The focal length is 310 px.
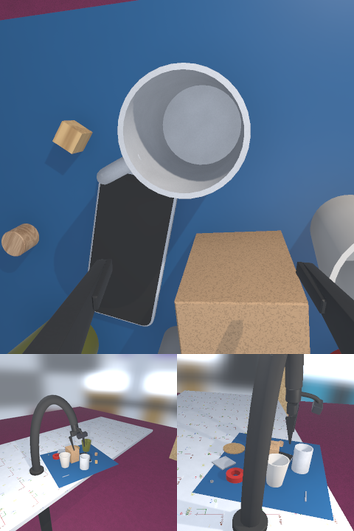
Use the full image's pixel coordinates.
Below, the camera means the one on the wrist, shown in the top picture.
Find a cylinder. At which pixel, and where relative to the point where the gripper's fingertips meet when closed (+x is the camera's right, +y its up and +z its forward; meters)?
(20, 239), offset (-0.150, -0.020, 0.149)

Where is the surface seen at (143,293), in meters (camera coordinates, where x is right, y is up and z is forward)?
(-0.030, -0.104, 0.276)

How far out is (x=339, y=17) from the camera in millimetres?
212

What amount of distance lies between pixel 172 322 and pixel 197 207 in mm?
115

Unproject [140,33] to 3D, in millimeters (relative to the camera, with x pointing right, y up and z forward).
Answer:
(-28, 111, 239)

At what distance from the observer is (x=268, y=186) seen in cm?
24.4

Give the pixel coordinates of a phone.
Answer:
(131, 246)

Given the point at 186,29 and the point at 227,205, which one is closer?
the point at 186,29

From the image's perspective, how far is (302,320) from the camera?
0.512 feet

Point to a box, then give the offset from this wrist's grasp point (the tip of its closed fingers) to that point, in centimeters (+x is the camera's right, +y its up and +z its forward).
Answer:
(241, 296), offset (2.4, -2.9, 4.2)

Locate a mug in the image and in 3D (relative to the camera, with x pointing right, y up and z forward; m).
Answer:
(181, 132), at (0.004, 0.035, 0.244)

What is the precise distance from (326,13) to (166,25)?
11.3cm

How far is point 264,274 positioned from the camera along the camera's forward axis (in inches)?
7.33

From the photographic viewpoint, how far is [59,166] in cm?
27.5

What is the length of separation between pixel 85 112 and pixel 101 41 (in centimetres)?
5.8

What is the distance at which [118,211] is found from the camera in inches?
10.38

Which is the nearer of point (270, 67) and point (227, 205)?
point (270, 67)

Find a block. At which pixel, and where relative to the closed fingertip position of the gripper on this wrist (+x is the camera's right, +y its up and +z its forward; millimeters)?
[72, 136], offset (-94, 68, 122)

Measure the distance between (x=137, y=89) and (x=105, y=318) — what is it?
23.7 centimetres

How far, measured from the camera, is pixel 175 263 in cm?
27.3

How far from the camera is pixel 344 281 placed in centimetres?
21.5
